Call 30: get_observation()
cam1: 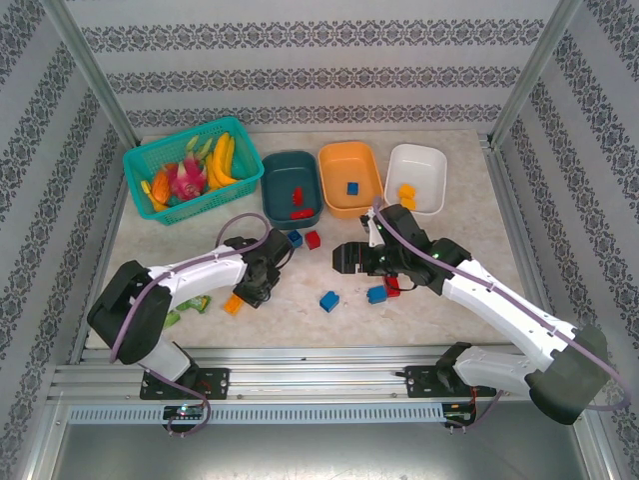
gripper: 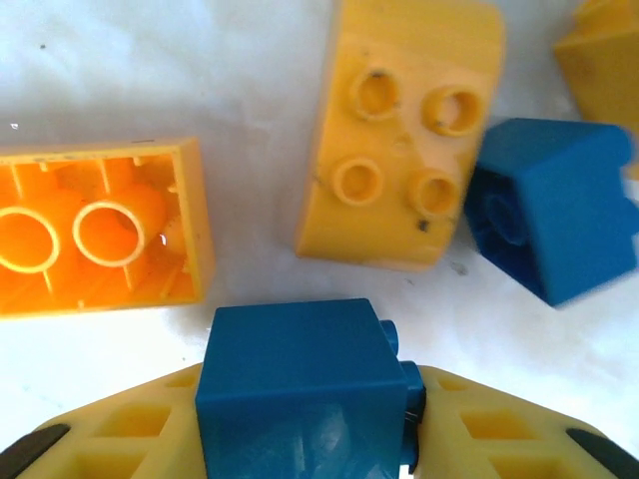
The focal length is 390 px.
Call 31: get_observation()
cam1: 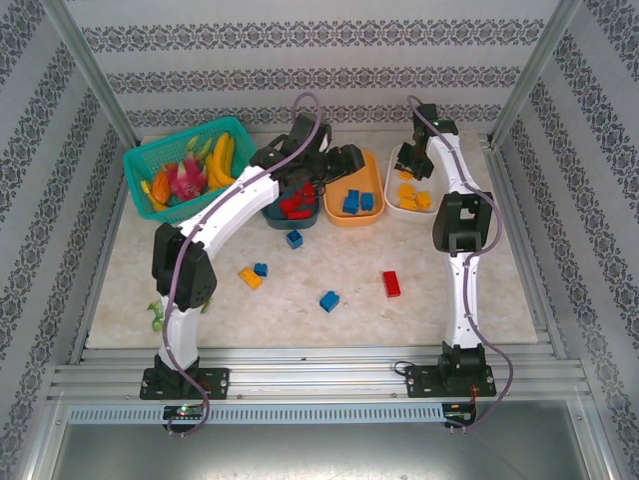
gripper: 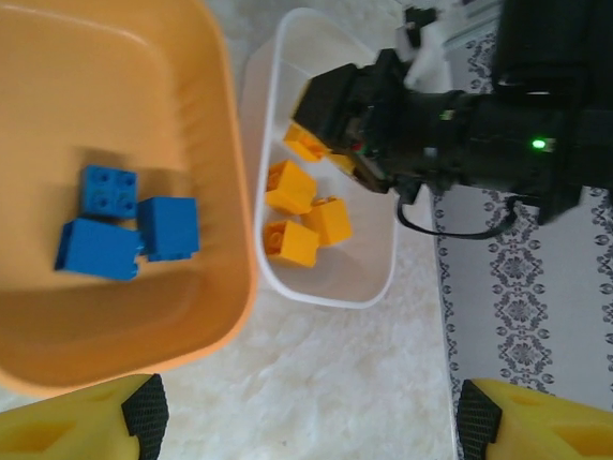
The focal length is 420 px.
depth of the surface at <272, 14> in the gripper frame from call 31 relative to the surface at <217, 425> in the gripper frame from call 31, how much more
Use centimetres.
The gap is 8.8 cm.
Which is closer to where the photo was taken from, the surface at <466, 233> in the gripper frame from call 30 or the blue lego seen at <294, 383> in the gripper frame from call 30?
The blue lego seen at <294, 383> in the gripper frame from call 30, it seems.
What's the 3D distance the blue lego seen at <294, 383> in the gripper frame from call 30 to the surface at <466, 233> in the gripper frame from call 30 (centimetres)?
Somewhere around 6.2 cm.
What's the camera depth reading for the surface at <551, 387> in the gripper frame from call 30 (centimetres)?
The depth is 12.8 cm.
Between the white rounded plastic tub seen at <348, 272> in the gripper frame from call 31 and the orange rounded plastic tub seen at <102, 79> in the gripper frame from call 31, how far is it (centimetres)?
About 27.0 cm, straight-line.
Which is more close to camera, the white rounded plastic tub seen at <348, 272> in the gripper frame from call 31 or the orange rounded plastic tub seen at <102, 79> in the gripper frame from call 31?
The orange rounded plastic tub is closer to the camera.
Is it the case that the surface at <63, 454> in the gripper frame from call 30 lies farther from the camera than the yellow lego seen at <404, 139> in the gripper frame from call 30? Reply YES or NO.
NO.
